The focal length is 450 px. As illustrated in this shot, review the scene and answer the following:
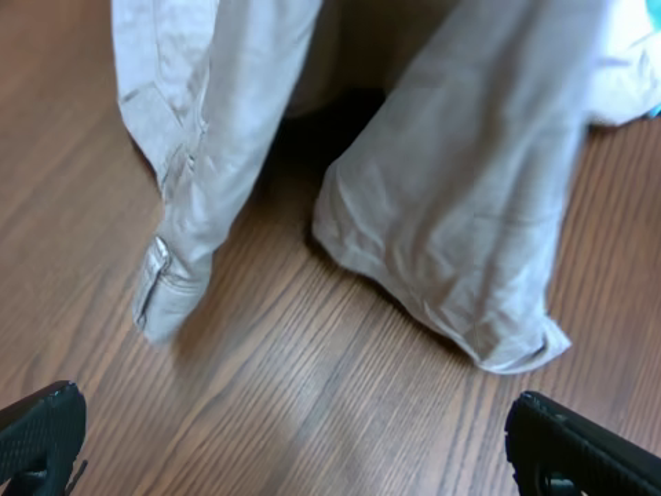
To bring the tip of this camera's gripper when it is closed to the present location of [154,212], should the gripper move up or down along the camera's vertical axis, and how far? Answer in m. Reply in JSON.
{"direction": "up", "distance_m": 0.063}

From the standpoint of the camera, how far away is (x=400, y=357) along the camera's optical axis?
0.35 m

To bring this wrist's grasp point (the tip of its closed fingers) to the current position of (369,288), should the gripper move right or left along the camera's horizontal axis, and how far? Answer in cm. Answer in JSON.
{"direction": "right", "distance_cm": 3.9}

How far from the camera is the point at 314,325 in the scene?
0.35 meters

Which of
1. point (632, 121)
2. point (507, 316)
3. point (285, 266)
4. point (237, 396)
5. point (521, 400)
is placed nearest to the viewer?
point (521, 400)

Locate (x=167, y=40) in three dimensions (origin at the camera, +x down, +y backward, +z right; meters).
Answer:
(-0.189, -0.396, -0.149)

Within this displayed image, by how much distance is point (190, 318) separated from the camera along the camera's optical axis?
33.9 cm

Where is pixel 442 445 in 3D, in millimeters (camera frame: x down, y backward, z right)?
(148, -338, 83)

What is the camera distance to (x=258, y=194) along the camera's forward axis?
1.247 feet

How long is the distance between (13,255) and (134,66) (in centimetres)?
18.9

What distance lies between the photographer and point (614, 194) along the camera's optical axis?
43.1 cm

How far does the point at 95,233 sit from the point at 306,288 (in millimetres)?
176

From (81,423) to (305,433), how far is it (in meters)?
0.26

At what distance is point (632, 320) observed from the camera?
394 mm

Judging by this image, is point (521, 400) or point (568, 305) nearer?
point (521, 400)

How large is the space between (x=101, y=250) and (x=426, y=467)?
300 mm

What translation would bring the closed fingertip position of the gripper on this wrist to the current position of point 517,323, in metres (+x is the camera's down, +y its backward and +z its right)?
(0.014, -0.198, 0.126)

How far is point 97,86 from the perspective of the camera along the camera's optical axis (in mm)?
389

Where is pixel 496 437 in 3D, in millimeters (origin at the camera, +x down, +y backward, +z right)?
(144, -346, 125)

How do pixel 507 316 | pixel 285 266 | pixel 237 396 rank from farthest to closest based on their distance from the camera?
pixel 285 266, pixel 237 396, pixel 507 316

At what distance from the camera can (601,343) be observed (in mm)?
383

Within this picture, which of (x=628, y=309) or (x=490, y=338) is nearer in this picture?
(x=490, y=338)

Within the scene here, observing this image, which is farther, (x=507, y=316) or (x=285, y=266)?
(x=285, y=266)

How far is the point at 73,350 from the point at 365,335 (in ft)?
0.73

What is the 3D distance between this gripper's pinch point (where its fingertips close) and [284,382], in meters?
0.25

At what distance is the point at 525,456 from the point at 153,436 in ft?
0.95

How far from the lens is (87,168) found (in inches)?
14.33
